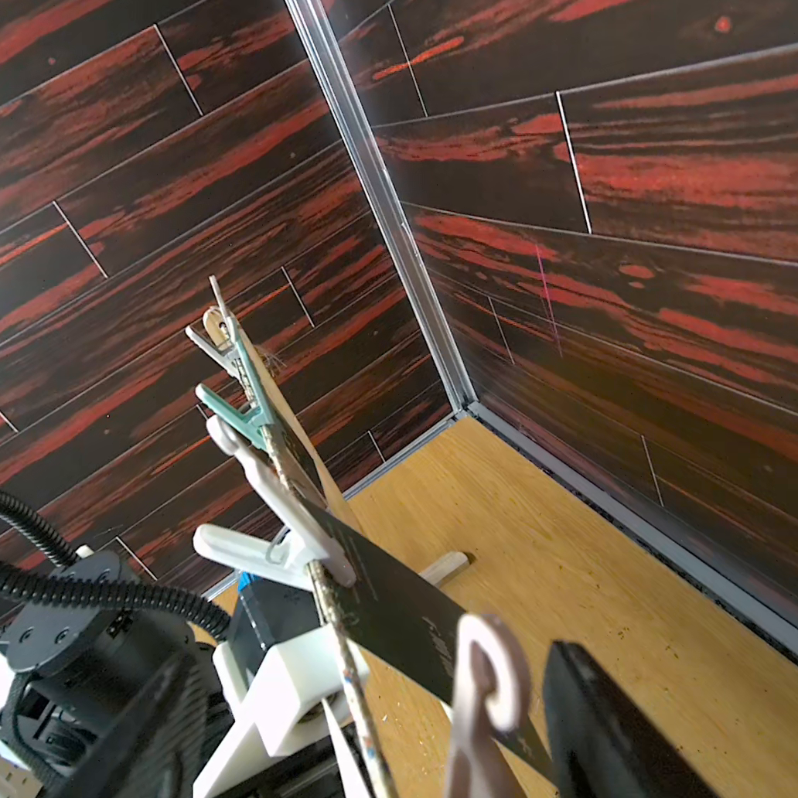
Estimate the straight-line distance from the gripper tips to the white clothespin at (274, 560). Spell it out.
ten centimetres
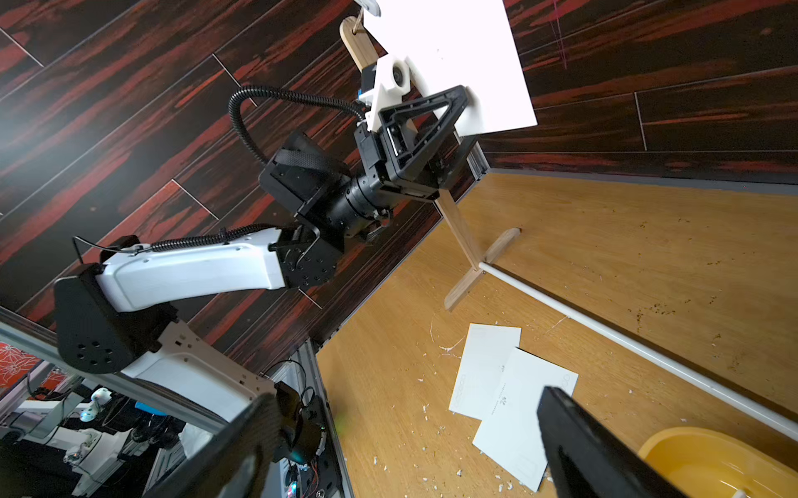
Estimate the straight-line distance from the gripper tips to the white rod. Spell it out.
thirty-seven centimetres
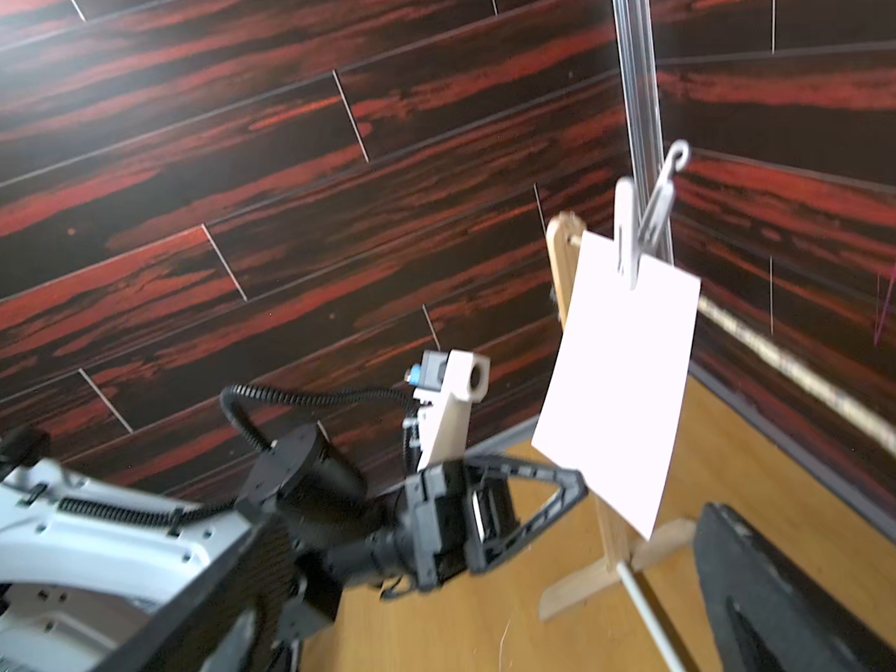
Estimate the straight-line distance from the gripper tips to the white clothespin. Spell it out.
twenty centimetres
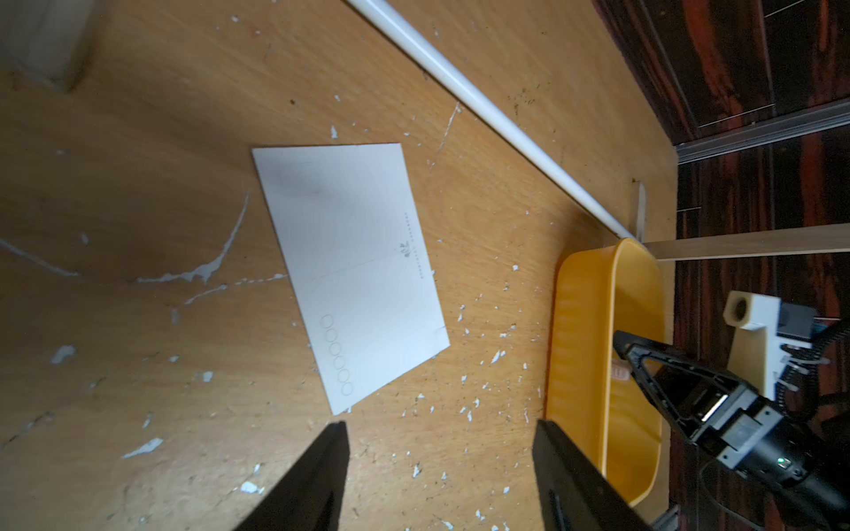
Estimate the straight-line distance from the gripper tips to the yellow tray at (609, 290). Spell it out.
twenty-four centimetres
